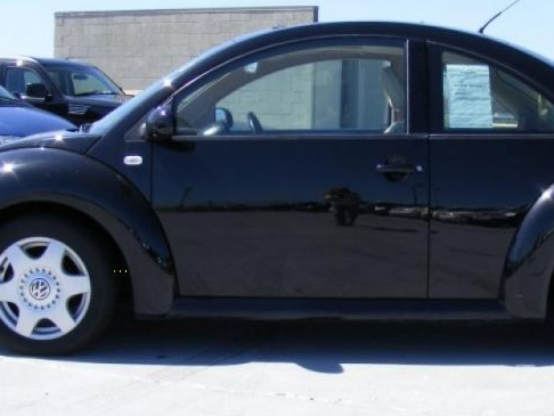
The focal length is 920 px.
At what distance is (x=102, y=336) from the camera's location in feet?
15.8

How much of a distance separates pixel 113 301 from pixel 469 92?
204cm

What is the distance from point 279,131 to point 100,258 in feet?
3.50

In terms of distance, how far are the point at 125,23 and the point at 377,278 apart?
22569mm

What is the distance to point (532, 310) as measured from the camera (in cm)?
439

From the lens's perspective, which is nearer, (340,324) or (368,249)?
(368,249)

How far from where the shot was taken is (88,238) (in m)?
4.56

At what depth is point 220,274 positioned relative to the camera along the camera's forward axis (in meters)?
4.51

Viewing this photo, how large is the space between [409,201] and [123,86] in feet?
74.1

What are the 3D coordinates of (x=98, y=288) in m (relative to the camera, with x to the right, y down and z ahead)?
(-0.86, 0.39, 4.55)

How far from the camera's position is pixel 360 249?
442 cm

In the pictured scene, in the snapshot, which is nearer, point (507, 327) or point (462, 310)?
point (462, 310)

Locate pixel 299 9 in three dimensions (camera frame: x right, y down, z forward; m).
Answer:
(0.57, -5.09, 23.70)

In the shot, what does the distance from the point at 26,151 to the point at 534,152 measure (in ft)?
8.22

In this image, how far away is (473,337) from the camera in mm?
5038

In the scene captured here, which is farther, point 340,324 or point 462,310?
point 340,324

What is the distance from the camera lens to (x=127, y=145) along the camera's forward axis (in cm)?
458

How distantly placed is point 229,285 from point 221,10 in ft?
68.2

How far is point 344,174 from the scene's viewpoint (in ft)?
14.5

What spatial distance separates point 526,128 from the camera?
4516 mm

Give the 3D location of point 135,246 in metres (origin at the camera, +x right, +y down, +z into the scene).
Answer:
(-0.68, 0.19, 4.49)
